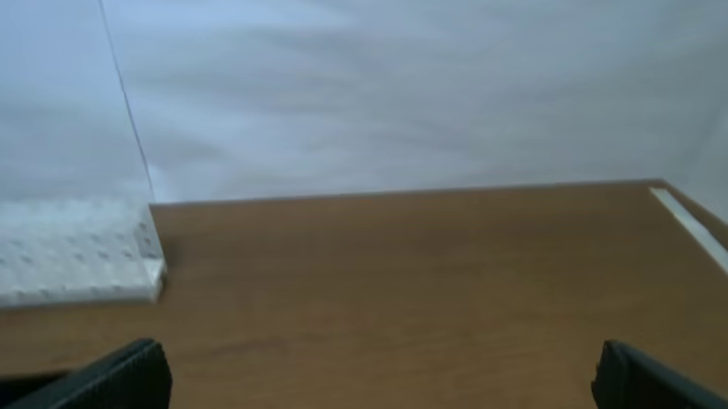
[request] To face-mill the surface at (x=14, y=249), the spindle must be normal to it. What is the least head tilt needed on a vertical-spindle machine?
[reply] 89 deg
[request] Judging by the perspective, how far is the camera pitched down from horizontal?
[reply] 31 deg
